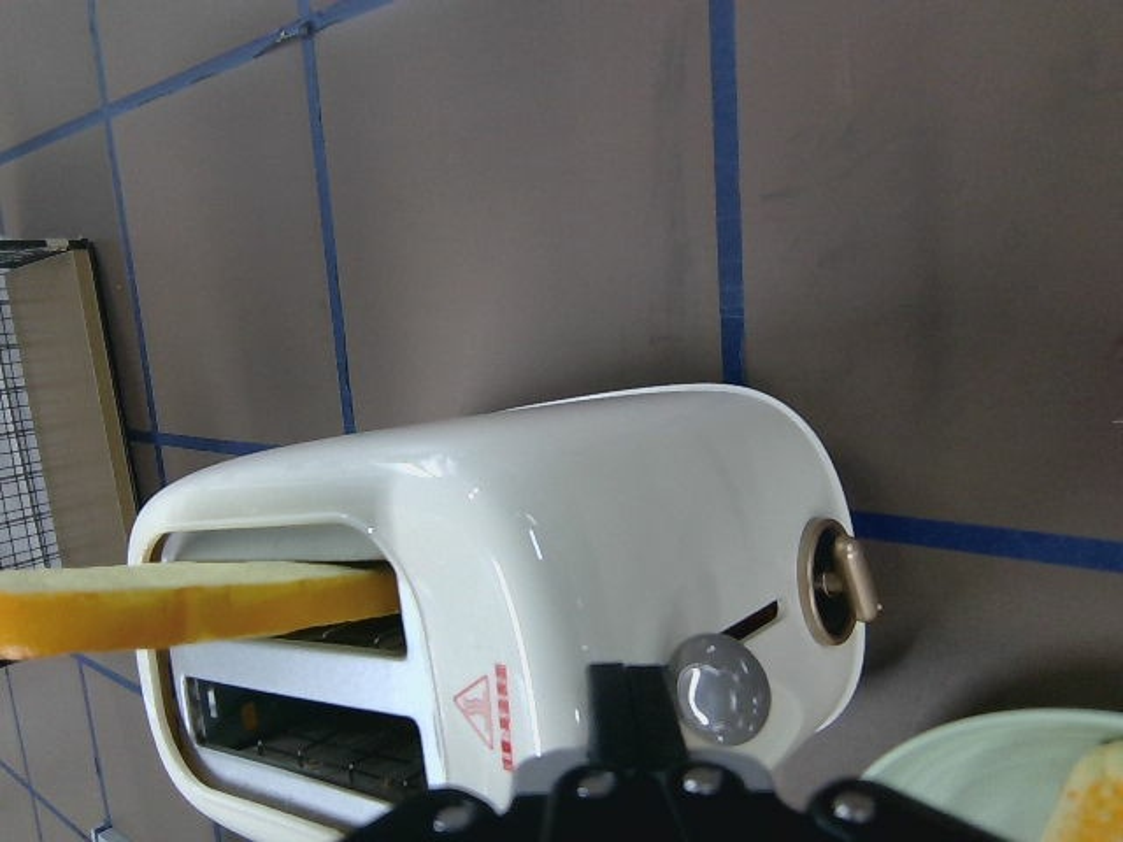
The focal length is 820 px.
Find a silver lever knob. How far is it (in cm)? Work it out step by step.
Pixel: (725, 686)
Opposite edges: (702, 636), (738, 744)
Apparent size = sqrt((738 - 702)**2 + (744 - 636)**2) = 114 px
Physical size ~ 2.4 cm
Distance = focal length * physical size / apparent size = 820 * 2.4 / 114 = 17.3 cm
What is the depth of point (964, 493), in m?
0.272
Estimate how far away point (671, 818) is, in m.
0.107
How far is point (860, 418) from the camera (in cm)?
29.0
